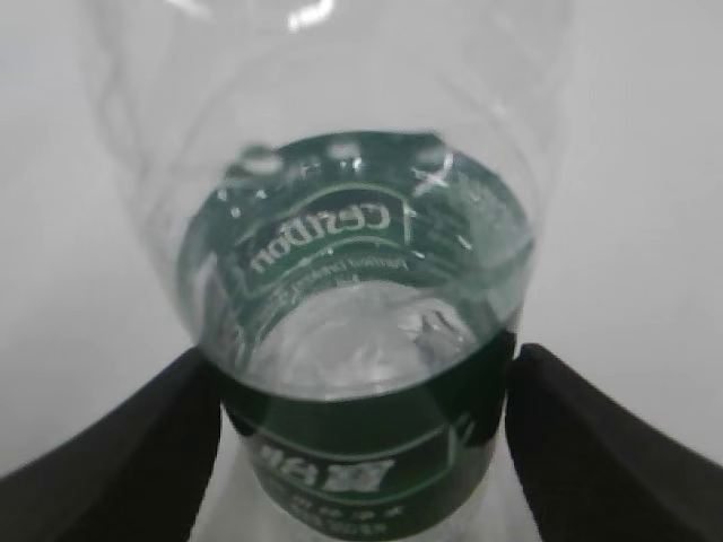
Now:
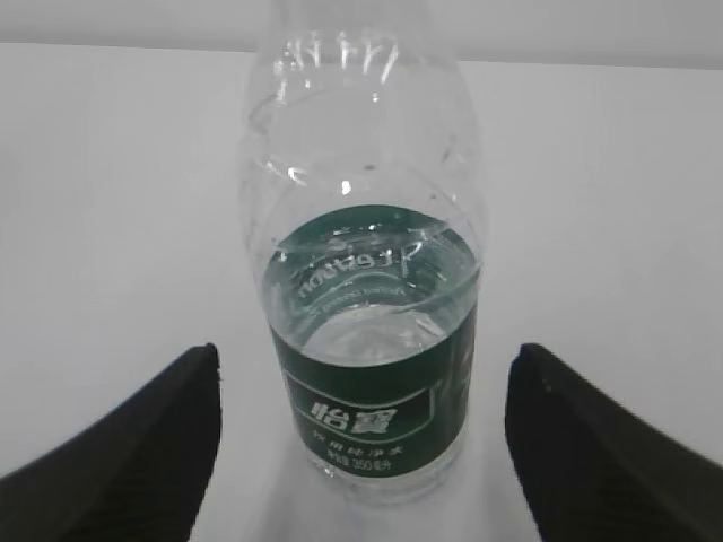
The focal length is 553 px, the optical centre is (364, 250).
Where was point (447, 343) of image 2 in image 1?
[480, 358]
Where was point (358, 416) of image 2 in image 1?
[332, 469]
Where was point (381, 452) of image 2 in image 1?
[370, 514]
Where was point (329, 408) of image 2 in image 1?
[286, 455]
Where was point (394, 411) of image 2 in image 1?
[391, 463]
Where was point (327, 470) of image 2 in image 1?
[291, 521]
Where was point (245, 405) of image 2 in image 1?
hidden
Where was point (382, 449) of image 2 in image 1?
[372, 511]
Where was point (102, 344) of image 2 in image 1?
[13, 335]
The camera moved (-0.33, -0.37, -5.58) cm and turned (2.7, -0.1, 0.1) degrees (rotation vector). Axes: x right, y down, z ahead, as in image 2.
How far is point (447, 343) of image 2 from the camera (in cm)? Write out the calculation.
Same point in image 1: (480, 358)
Lens distortion: small
Without the rotation = (480, 358) rotated by (-2.7, 0.1, -0.1) degrees = (482, 385)
Disparity in y = 385 - 343 = 42 px
Pixels from centre = 385 - 250 = 135 px
Depth = (focal length · move down - pixels from centre · move ahead) / disparity = (553 · (-0.37) - 135 · (-5.58)) / 42 = (-204.61 - (-753.3)) / 42 = 548.69 / 42 = 13.1 cm
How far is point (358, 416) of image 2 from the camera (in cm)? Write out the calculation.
Same point in image 1: (332, 469)
Lens distortion: small
Without the rotation = (332, 469) rotated by (-2.7, 0.1, -0.1) degrees = (333, 500)
Disparity in y = 500 - 416 = 84 px
Pixels from centre = 500 - 250 = 250 px
Depth = (focal length · move down - pixels from centre · move ahead) / disparity = (553 · (-0.37) - 250 · (-5.58)) / 84 = (-204.61 - (-1395)) / 84 = 1190.39 / 84 = 14.2 cm
